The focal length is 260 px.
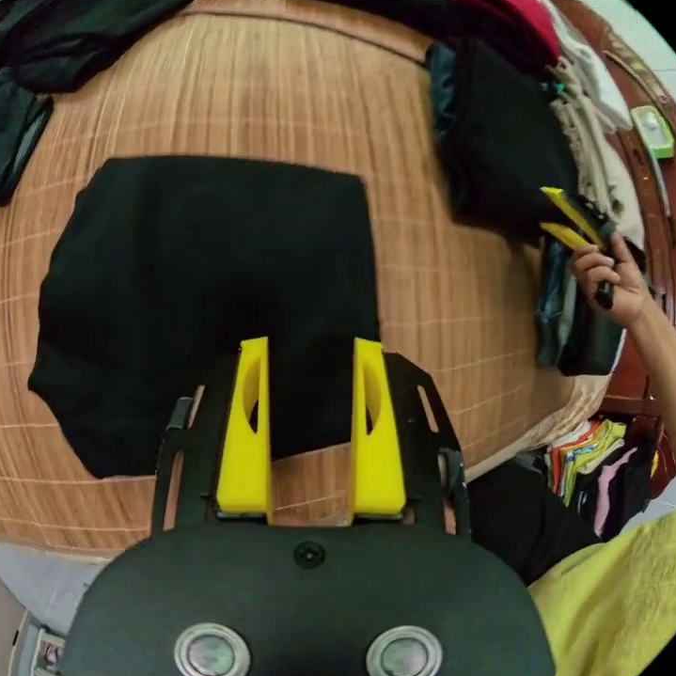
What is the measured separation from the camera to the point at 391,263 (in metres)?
0.301

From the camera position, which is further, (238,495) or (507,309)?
(507,309)

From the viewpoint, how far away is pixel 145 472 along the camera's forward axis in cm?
18.7

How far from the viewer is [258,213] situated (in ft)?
0.640

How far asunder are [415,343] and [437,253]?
0.123 metres

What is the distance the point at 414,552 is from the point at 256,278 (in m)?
0.204

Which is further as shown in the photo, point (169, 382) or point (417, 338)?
point (417, 338)

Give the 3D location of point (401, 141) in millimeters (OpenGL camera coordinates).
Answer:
(91, 259, -296)

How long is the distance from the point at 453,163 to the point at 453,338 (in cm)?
23.6

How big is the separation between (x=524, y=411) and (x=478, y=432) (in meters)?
0.162

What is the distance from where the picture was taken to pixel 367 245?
22.5cm

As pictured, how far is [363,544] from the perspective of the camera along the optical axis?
0.151ft

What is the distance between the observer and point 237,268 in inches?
7.90

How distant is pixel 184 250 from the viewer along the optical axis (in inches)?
7.18

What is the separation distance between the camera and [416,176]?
0.309 meters

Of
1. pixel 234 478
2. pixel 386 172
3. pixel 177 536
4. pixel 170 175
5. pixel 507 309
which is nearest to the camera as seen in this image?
pixel 177 536

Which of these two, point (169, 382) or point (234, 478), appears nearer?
point (234, 478)

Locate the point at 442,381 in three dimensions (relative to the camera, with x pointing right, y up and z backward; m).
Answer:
(0.144, -0.058, -0.349)

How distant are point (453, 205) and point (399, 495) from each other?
15.17 inches

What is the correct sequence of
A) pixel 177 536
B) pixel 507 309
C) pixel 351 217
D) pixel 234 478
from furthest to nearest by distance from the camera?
pixel 507 309
pixel 351 217
pixel 234 478
pixel 177 536

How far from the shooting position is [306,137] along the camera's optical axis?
0.245 metres

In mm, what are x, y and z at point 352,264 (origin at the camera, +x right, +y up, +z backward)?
(13, 62, -220)

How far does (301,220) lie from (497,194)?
0.860 ft
